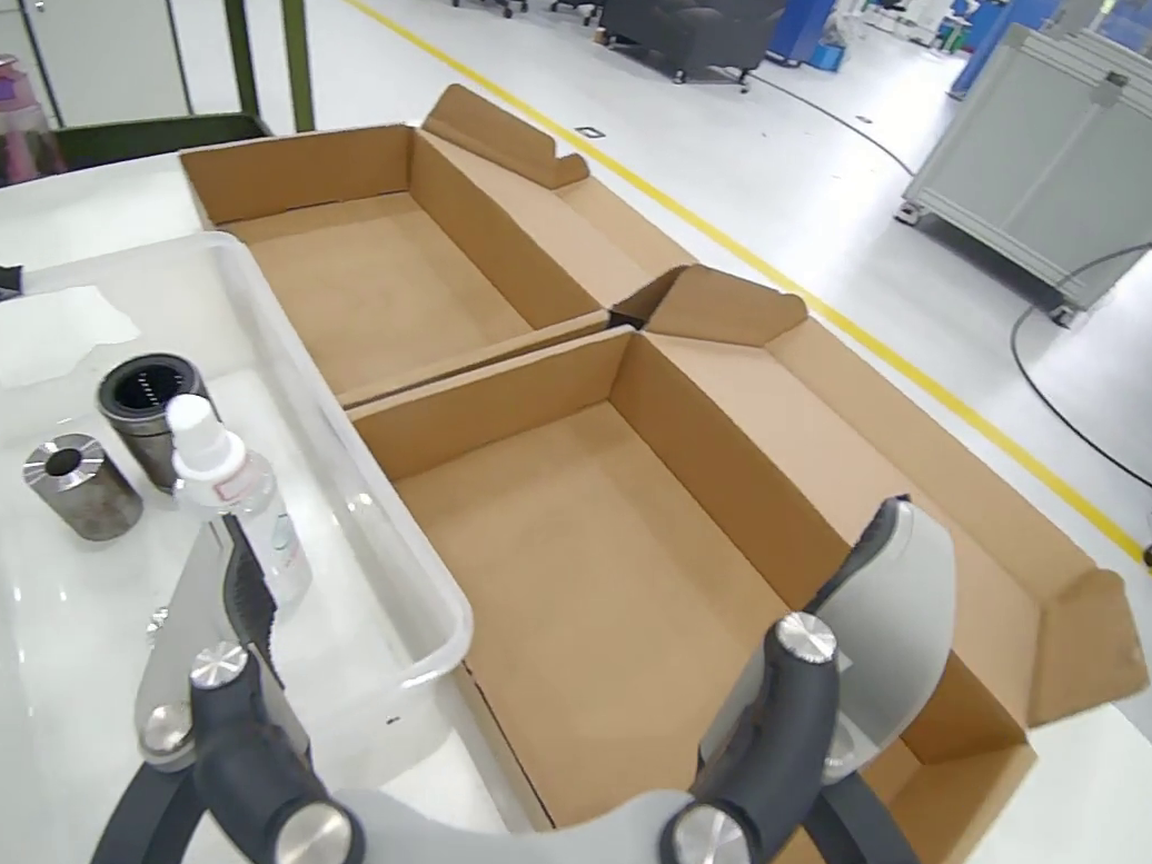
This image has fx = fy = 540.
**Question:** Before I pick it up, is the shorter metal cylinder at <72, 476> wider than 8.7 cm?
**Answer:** no

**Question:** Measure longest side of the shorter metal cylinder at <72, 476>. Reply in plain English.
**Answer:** The physical length of the shorter metal cylinder at <72, 476> comes to roughly 6.2 cm.

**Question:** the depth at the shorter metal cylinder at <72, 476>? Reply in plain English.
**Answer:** Seen from the camera, the shorter metal cylinder at <72, 476> lies at a depth of 26.7 cm.

